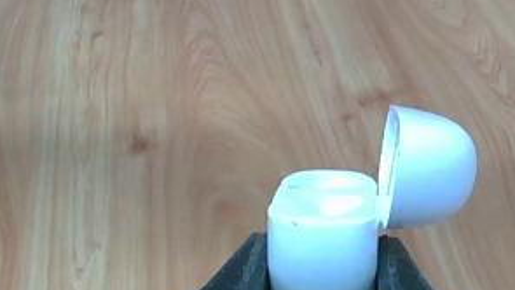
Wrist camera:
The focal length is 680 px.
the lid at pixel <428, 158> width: 1.9 cm.
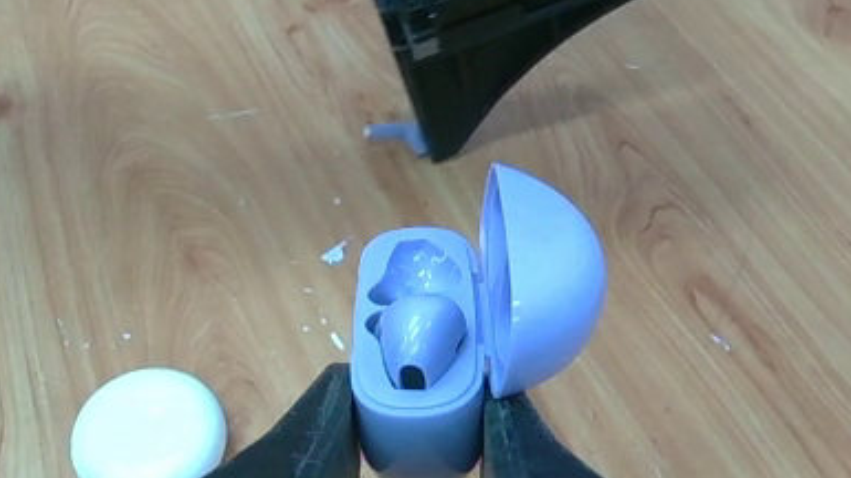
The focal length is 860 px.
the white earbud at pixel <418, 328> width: 1.3 cm.
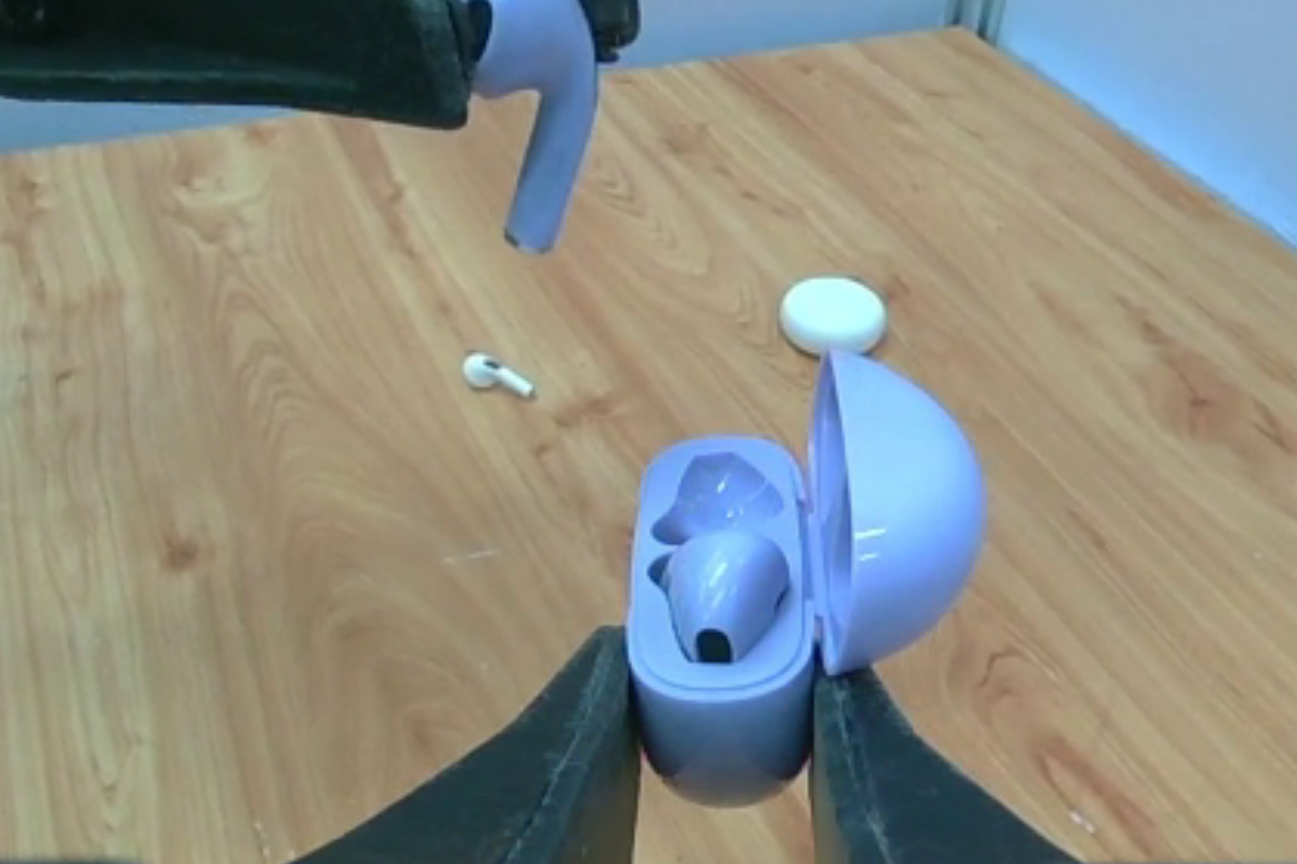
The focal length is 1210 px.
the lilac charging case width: 4.7 cm.
